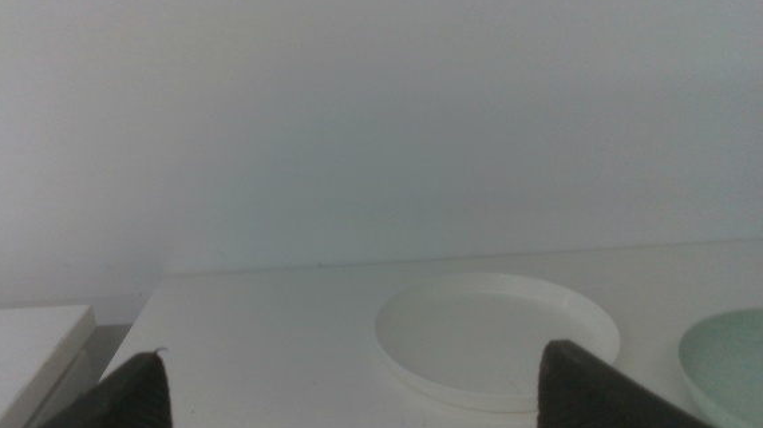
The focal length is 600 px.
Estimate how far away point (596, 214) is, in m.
0.63
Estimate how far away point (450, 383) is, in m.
0.44
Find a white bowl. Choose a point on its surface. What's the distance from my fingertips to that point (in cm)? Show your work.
Where the fingertips would meet: at (360, 383), depth ≈ 11.9 cm
White bowl: at (494, 339), depth ≈ 48.6 cm
Forward = object depth - fingertip depth = 48.6 - 11.9 = 36.7 cm
Right of the fingertips ≈ 11.9 cm
Down from the fingertips ≈ 5.2 cm
Straight-line distance = sqrt(forward^2 + right^2 + down^2) = sqrt(36.7^2 + 11.9^2 + 5.2^2) = 38.9 cm
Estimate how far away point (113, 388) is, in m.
0.10
